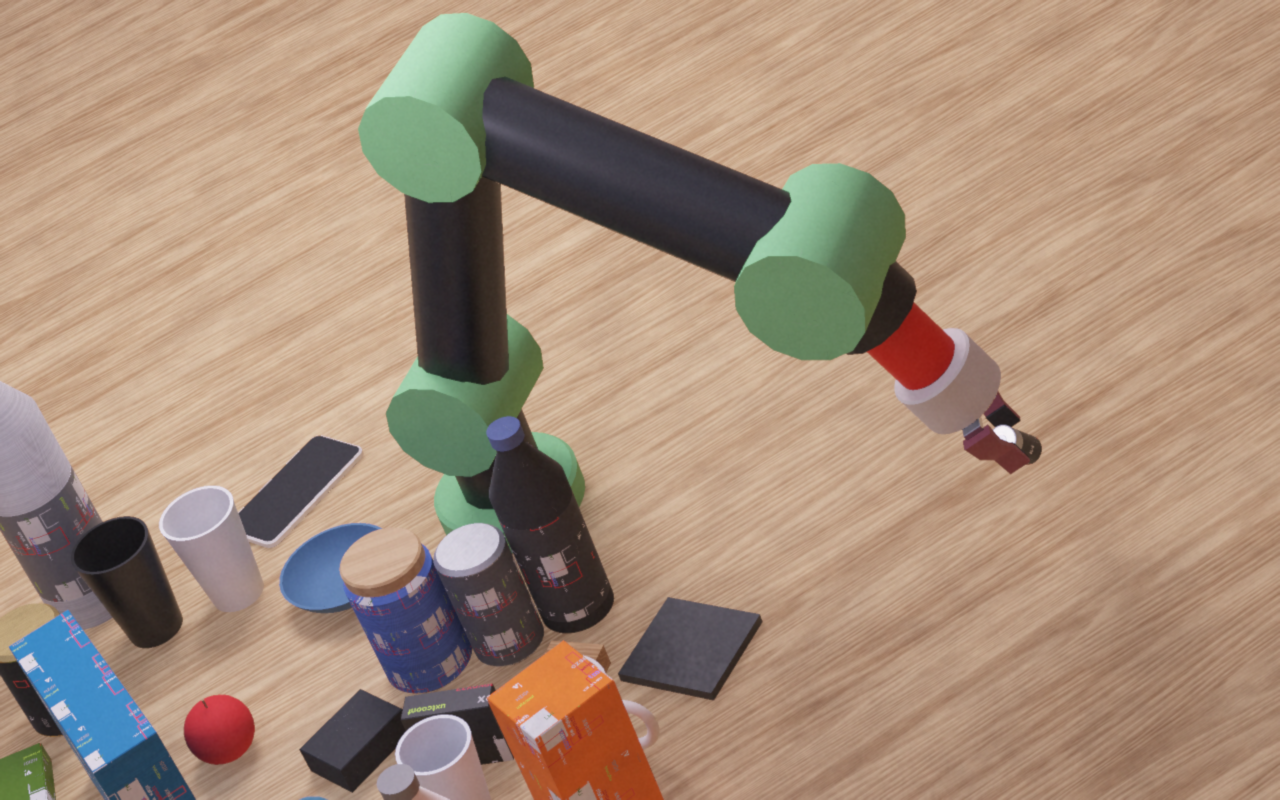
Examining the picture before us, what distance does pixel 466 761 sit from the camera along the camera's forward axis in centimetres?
208.6

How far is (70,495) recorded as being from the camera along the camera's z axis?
2.42 m

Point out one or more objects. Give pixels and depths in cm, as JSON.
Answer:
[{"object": "cup", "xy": [129, 579], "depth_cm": 237.7}]

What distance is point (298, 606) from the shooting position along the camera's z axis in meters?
2.38

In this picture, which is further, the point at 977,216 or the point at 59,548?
the point at 977,216

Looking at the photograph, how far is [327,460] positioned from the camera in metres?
2.57

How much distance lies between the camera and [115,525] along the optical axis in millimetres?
2425

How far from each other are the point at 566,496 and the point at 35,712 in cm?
55.3

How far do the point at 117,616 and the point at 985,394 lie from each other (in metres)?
0.87

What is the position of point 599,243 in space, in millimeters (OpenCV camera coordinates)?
(-44, -168, 2746)

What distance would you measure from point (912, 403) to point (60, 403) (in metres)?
1.12

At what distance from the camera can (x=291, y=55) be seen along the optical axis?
3267mm

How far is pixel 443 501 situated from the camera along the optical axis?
2428 millimetres

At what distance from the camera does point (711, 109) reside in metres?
2.89

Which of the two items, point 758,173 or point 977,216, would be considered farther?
point 758,173

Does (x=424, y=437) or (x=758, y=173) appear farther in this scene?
(x=758, y=173)

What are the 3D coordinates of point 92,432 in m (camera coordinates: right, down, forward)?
(-0.589, 0.035, 2.746)

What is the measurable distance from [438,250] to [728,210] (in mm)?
293
